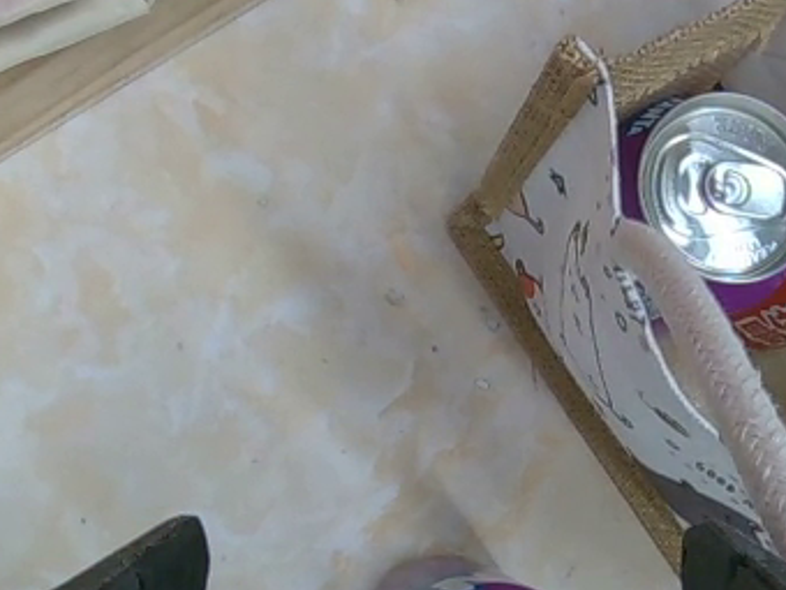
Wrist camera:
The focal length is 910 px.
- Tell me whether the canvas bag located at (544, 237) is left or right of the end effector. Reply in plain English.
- To center on the canvas bag located at (544, 237), the arm must translate right.
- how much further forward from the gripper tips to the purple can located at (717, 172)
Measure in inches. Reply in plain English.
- The remaining forward travel before the fingers are even with the purple can located at (717, 172) is 5.3 inches.
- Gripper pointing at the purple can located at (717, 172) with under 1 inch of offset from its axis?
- No.
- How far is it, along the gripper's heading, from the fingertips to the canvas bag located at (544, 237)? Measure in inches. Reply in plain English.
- Moving straight along its axis, the tool tip reaches the level of the canvas bag located at (544, 237) after 5.1 inches.
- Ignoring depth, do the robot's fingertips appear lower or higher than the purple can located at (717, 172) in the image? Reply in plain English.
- The robot's fingertips are lower in the image.
